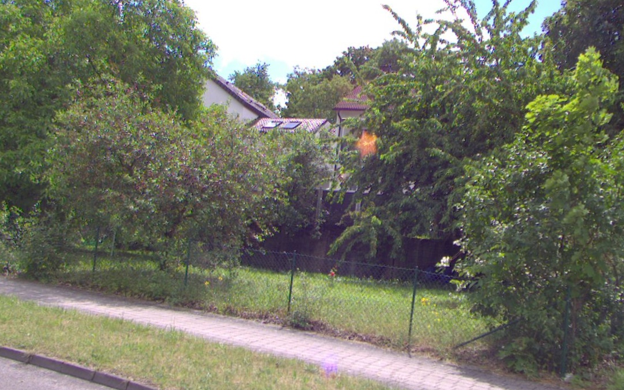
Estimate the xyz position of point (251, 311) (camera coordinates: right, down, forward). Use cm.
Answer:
(-114, 214, 1066)

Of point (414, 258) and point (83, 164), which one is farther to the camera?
point (414, 258)

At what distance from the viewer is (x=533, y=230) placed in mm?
8017

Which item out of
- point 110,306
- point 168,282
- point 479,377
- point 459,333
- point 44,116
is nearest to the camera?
point 479,377

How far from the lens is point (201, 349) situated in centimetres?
706

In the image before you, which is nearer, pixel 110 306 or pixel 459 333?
pixel 459 333

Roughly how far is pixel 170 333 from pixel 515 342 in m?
5.14

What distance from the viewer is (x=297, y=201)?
2542 cm

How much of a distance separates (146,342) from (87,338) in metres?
0.74

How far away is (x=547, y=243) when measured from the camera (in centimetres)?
783

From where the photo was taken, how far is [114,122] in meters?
12.6

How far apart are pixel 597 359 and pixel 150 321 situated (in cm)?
694

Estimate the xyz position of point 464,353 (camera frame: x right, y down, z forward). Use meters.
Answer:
(2.35, 2.35, 8.52)

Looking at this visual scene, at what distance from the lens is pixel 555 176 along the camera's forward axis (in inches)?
301

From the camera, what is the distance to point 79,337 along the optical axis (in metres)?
7.28

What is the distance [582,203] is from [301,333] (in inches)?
187

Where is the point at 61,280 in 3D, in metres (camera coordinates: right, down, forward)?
(-5.48, 1.82, 12.47)

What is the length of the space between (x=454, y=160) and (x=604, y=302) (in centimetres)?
865

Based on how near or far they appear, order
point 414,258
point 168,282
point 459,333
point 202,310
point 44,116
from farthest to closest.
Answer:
point 414,258 > point 44,116 > point 168,282 > point 202,310 > point 459,333

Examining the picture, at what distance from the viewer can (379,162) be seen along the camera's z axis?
66.3ft

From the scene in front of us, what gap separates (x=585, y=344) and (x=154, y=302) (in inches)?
312

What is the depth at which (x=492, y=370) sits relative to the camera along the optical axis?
794 cm

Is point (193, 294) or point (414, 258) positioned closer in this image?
point (193, 294)
